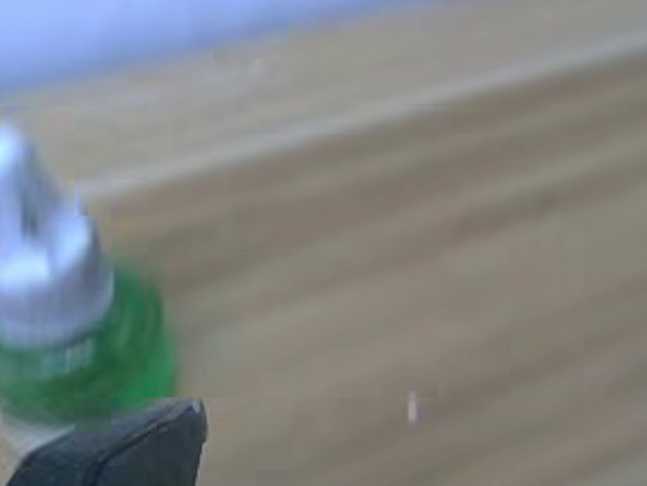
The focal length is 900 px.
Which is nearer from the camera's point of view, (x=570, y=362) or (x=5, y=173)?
(x=5, y=173)

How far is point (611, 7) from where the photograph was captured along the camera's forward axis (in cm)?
33.4

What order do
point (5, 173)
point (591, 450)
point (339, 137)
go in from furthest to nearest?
point (339, 137) → point (591, 450) → point (5, 173)

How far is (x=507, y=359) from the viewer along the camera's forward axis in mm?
229

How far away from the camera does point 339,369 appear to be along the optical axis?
23.1 cm

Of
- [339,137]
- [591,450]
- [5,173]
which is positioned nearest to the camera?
[5,173]

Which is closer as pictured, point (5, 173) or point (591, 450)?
point (5, 173)

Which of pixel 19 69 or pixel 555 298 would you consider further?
pixel 19 69

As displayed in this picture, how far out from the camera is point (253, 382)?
229 mm

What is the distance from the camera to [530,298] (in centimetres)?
24.2

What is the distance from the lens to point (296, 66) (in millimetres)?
318

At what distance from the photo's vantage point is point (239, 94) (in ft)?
1.016

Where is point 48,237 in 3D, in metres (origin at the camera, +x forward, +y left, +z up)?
(0.168, 0.049, 0.000)

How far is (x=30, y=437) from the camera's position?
0.195 metres

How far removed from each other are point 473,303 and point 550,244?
32mm

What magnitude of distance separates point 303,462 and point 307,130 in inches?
4.75

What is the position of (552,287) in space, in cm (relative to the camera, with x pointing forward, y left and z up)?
(24.4, -6.4, -1.2)

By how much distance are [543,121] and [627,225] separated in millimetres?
51

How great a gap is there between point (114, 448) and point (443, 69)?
0.253 metres

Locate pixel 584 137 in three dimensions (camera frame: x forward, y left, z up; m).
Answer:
(0.286, -0.084, 0.034)

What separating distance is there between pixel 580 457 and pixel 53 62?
21.9cm

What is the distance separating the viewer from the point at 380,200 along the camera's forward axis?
27.1 centimetres

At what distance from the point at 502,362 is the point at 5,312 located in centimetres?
12.0
